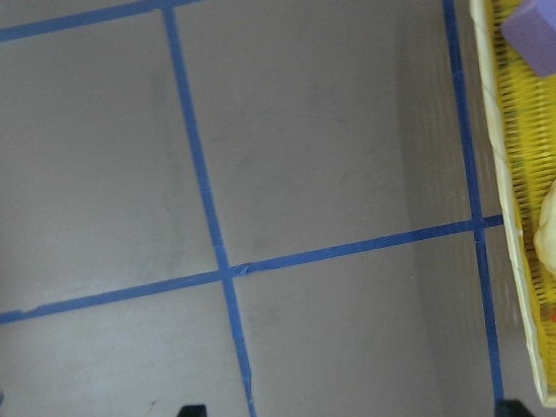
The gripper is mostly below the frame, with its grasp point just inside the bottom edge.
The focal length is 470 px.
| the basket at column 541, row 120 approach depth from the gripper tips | 27.5 cm. |
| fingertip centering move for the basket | Right: 18.9 cm; up: 14.0 cm. |
